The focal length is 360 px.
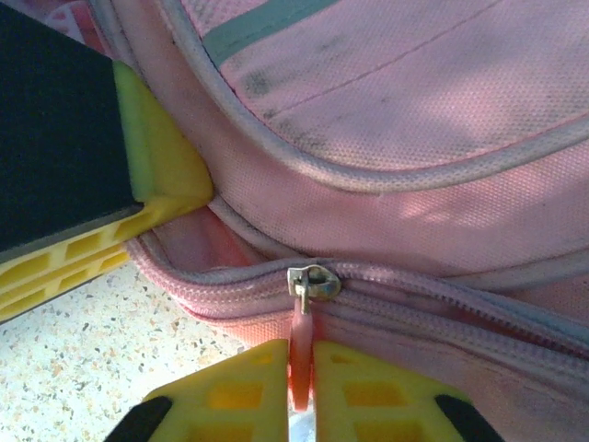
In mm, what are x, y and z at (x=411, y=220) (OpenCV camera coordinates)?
(29, -1, 89)

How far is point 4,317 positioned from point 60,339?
0.332ft

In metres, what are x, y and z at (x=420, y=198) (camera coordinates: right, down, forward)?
(0.030, -0.006, 0.086)

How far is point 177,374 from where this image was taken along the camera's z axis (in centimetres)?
15.9

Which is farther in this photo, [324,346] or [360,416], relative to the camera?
[324,346]

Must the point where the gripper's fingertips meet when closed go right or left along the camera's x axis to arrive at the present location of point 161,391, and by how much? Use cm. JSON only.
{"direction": "left", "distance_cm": 2.6}

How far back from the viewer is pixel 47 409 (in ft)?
0.552

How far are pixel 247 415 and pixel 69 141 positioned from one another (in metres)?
0.058

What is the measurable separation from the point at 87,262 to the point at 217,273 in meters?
0.032

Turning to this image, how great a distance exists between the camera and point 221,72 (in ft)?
0.307

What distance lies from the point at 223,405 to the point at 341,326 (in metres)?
0.038

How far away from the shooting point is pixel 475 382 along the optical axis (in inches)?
3.61

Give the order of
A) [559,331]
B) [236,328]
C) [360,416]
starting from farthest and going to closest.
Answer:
[236,328] → [559,331] → [360,416]

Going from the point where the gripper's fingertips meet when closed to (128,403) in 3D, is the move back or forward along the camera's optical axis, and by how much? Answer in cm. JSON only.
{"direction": "forward", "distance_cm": 6.8}

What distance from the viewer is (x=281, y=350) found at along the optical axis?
83 millimetres

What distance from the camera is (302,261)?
3.79 inches

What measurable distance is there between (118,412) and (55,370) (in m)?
0.039

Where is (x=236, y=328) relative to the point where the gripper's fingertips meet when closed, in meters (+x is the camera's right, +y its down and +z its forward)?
(-0.018, -0.005, 0.010)

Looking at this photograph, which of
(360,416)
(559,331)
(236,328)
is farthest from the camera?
(236,328)

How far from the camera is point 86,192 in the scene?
0.065m

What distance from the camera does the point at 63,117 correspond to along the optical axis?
6.7 centimetres

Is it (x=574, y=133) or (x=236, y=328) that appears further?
(x=236, y=328)

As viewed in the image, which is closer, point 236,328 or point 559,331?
point 559,331

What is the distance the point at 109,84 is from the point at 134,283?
11.6 cm

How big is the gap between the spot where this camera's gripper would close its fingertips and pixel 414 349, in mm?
30

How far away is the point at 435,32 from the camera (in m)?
0.084

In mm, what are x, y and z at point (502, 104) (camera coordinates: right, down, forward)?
(45, -26, 77)
